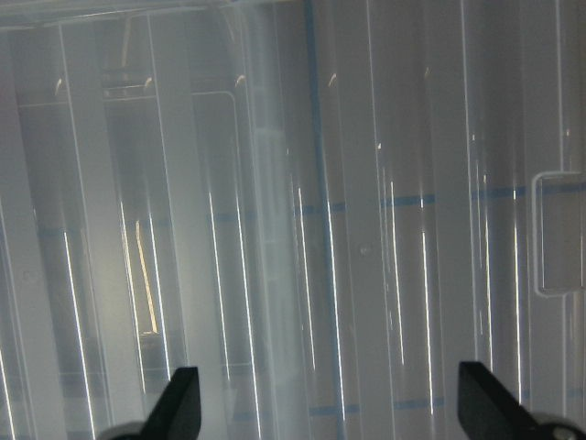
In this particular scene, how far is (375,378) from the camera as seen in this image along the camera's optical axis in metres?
0.494

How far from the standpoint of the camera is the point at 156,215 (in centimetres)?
47.0

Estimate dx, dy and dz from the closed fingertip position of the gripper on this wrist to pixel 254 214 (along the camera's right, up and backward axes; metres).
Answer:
(-0.057, 0.063, -0.311)

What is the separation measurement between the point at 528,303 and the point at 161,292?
1.368 ft

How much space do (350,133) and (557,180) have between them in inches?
9.27

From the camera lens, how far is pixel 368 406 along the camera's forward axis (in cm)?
49.7

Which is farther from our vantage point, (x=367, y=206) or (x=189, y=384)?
(x=367, y=206)

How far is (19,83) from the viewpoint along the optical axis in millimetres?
452

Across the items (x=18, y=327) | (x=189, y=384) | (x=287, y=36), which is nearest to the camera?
(x=189, y=384)

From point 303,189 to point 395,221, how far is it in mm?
108

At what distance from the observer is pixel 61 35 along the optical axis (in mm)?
445

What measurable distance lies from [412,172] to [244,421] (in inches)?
13.56

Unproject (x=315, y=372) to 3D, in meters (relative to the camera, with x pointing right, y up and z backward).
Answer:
(0.024, -0.176, -0.492)

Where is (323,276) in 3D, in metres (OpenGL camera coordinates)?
(0.032, -0.064, -0.480)

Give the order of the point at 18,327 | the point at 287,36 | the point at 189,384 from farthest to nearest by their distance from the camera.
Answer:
the point at 18,327, the point at 287,36, the point at 189,384

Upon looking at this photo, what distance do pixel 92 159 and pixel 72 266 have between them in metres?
0.121

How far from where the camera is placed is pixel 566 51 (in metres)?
0.455

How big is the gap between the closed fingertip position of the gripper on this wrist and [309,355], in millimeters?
344

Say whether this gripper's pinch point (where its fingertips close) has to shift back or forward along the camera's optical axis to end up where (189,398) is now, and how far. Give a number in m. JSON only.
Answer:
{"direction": "back", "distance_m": 0.029}

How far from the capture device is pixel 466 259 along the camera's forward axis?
0.479m

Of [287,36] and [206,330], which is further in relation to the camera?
[206,330]

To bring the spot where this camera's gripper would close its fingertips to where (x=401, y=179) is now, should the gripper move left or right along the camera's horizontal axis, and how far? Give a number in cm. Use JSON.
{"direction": "right", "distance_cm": 10.6}

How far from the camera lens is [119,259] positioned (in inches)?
18.70

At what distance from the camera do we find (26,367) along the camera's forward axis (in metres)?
0.488

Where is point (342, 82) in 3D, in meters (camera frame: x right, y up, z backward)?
(0.052, 0.148, -0.458)

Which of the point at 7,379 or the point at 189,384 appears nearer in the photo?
the point at 189,384

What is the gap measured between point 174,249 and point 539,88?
0.436 m
